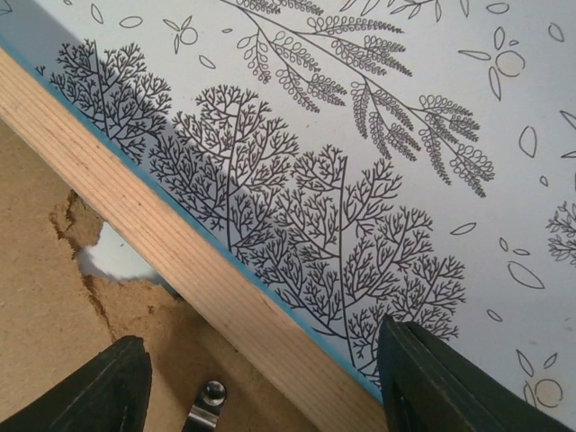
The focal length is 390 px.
The point at <21, 357> — depth?
[A] 214 mm
[B] 102 mm
[C] 928 mm
[D] 445 mm

[B] 102 mm

Please report the distance between the lens and the point at <33, 184>.
[A] 48 mm
[B] 161 mm
[C] 107 mm
[D] 72 mm

[C] 107 mm

How much distance separates the camera from the point at <232, 121>?
[A] 118 mm
[B] 188 mm

[A] 118 mm

Camera distance of the point at <543, 389>?
[A] 163 mm
[B] 111 mm

[B] 111 mm

What's the depth to the point at <64, 261>?
[A] 50 mm
[B] 23 mm
[C] 227 mm
[D] 106 mm

[D] 106 mm

please estimate depth for the point at <344, 41>
[A] 18 mm
[B] 64 mm
[C] 121 mm
[D] 33 mm

[C] 121 mm

Depth to the point at <494, 214>, please.
[A] 67 mm
[B] 38 mm
[C] 22 mm
[D] 116 mm

[D] 116 mm

